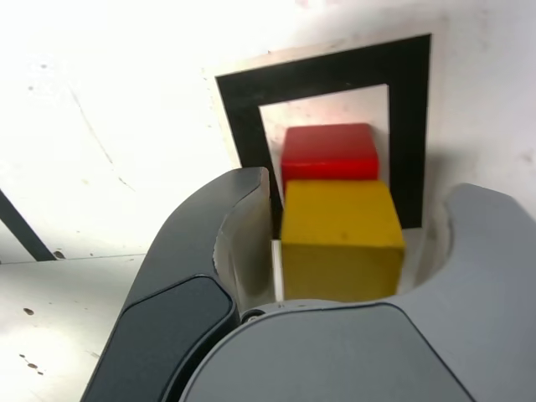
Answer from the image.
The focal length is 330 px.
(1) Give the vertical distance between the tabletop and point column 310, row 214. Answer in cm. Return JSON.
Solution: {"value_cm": 6.2}
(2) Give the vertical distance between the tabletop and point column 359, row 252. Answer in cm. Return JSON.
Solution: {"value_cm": 7.8}
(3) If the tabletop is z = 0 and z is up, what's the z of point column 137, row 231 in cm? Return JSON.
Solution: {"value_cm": 0.0}
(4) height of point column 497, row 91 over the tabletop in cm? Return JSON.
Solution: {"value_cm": 0.0}
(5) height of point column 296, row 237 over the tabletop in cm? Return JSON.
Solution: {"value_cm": 7.4}
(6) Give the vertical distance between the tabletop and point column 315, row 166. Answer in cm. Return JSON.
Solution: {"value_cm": 3.8}
